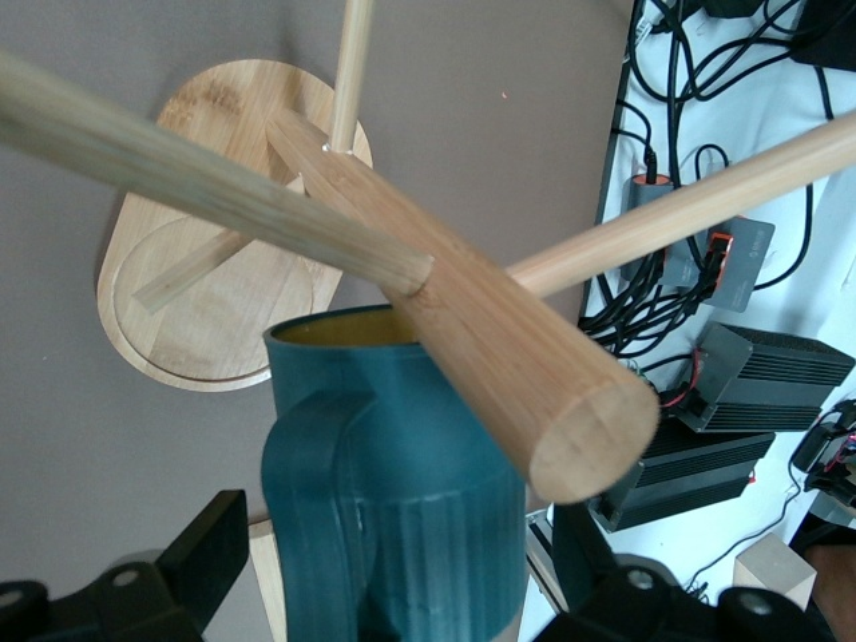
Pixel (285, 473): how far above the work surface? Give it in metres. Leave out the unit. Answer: 0.248
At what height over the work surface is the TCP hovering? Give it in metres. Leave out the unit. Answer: 0.233
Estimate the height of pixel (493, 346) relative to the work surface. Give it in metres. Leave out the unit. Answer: 0.272
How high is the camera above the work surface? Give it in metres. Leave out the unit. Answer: 0.336
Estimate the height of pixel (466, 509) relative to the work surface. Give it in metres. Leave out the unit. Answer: 0.255
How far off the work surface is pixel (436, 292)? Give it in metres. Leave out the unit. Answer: 0.249
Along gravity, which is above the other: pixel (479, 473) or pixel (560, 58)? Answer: pixel (479, 473)
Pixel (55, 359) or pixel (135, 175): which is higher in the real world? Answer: pixel (135, 175)
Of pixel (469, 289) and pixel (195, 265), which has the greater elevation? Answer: pixel (469, 289)
